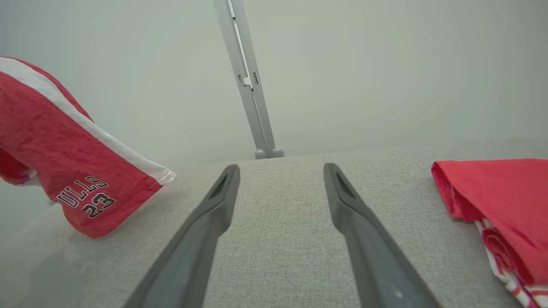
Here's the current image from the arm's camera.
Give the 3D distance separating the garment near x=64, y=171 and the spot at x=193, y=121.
534 millimetres
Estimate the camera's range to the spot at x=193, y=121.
773 millimetres
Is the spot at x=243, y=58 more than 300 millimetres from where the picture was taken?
yes
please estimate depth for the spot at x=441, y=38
512 millimetres
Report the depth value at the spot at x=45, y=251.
320 millimetres
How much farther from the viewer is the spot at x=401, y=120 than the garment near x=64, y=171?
372 millimetres
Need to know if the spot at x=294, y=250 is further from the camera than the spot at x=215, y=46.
no
